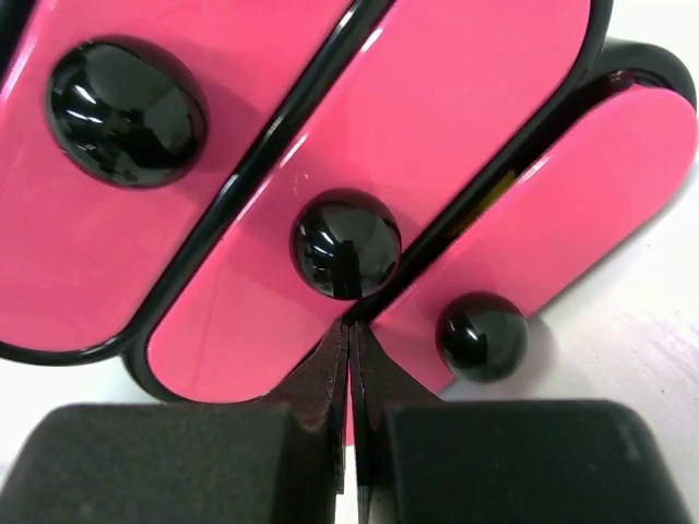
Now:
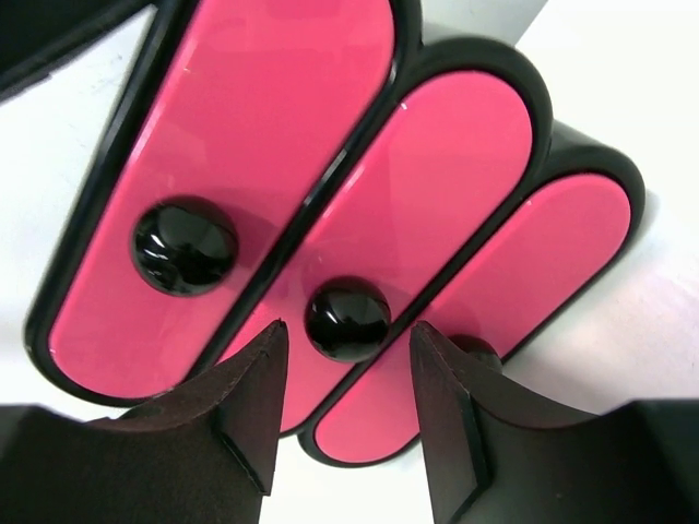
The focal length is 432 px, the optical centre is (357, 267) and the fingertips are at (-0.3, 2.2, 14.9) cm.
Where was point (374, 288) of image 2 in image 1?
[381, 206]
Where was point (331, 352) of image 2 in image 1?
[324, 284]
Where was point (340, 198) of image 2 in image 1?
[346, 76]
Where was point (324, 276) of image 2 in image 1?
[316, 190]
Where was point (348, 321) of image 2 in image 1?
[349, 245]
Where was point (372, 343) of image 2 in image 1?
[378, 276]
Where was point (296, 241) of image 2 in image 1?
[284, 136]
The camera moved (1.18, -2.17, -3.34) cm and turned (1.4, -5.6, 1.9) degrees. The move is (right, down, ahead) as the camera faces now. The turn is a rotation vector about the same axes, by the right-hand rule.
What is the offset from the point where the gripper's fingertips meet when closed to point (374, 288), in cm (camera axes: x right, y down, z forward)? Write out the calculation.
In image 1: (381, 206)
Lens distortion: small
Without the rotation = (381, 206) rotated by (-1.4, 5.6, -1.9) degrees = (422, 215)
Shift in y = 215 − 288 = -73 px
Pixels from centre = 215 − 267 = -52 px
Depth = (focal length × move down − pixels from centre × move ahead) / shift = (432 × (-2.17) − (-52) × (-3.34)) / (-73) = (-937.44 − 173.68) / (-73) = -1111.12 / (-73) = 15.2 cm
Right of the camera = (x − centre x) × depth / focal length = (374 − 357) × 15.2 / 432 = 0.6 cm
Down from the camera = (y − centre y) × depth / focal length = (288 − 267) × 15.2 / 432 = 0.7 cm
Offset = (right, down, depth) − fingertips = (0.6, 0.7, 15.2) − (-0.3, 2.2, 14.9) = (0.9, -1.5, 0.3) cm
If I closed now, would that point be between the fingertips? maybe
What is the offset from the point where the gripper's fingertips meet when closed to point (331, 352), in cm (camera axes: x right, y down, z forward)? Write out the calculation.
In image 1: (324, 284)
Lens distortion: small
Without the rotation = (324, 284) rotated by (-1.4, 5.6, -1.9) degrees = (367, 295)
Shift in y = 295 − 352 = -57 px
Pixels from centre = 295 − 267 = 28 px
Depth = (focal length × move down − pixels from centre × move ahead) / shift = (432 × (-2.17) − 28 × (-3.34)) / (-57) = (-937.44 − (-93.52)) / (-57) = -843.92 / (-57) = 14.8 cm
Right of the camera = (x − centre x) × depth / focal length = (331 − 357) × 14.8 / 432 = -0.9 cm
Down from the camera = (y − centre y) × depth / focal length = (352 − 267) × 14.8 / 432 = 2.9 cm
Offset = (right, down, depth) − fingertips = (-0.9, 2.9, 14.8) − (-0.3, 2.2, 14.9) = (-0.6, 0.7, -0.1) cm
If I closed now, would that point be between the fingertips? yes
